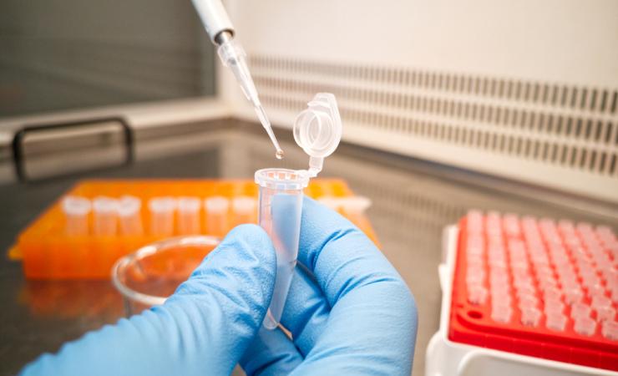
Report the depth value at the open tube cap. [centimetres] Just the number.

18.2

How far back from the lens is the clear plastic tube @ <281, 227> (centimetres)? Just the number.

18.3

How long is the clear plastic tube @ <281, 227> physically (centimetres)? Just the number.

4.0

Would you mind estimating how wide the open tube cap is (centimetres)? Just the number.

1.2

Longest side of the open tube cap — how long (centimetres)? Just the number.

2.1

